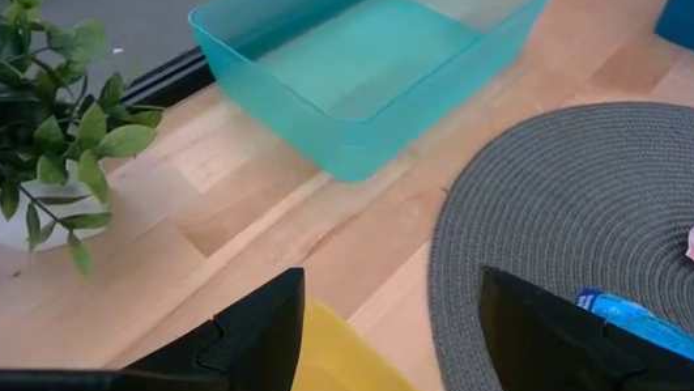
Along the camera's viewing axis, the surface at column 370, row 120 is 10.3 in out.
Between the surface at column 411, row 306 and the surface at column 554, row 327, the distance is 7.4 in.
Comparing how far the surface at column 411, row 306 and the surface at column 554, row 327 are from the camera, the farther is the surface at column 411, row 306.
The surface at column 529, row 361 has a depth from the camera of 3.1 in.
